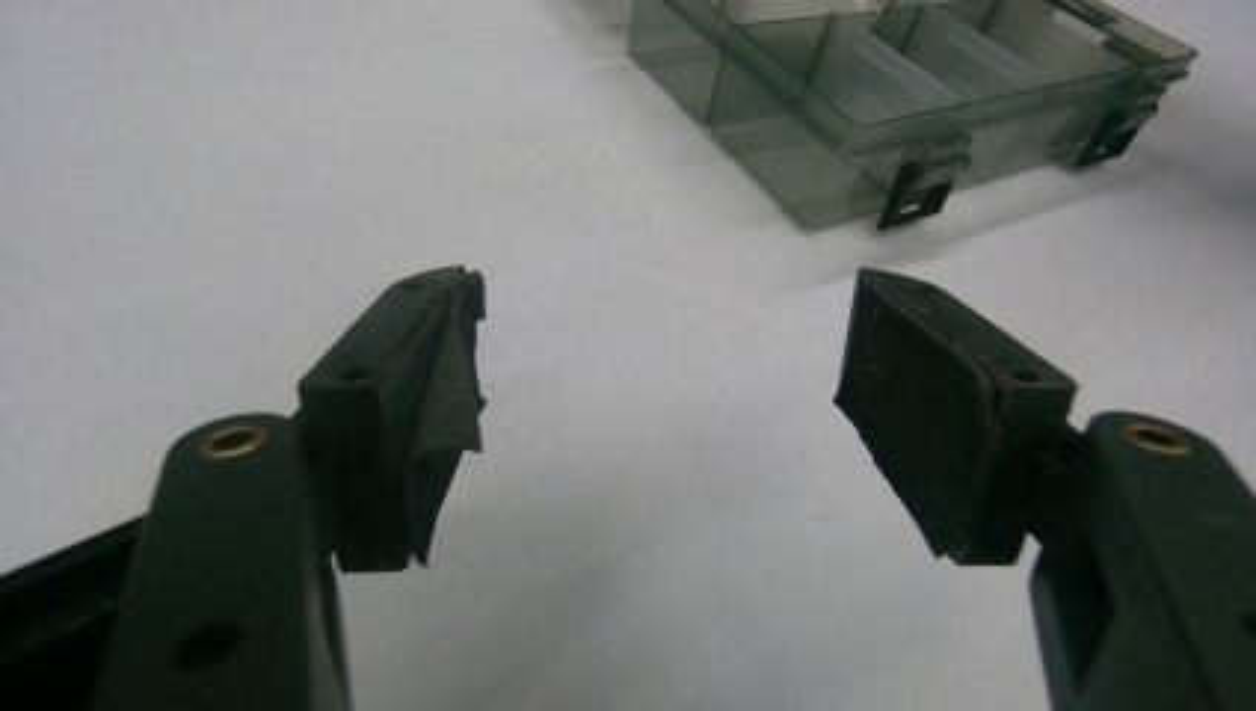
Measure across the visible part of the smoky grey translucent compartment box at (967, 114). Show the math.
Physical size ≈ 18.2 cm
Opposite edges: (691, 114), (1153, 114)
Apparent size = 1153 - 691 = 462 px
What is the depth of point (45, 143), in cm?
18.8
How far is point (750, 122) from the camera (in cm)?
21.8
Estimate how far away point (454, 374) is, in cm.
9.5
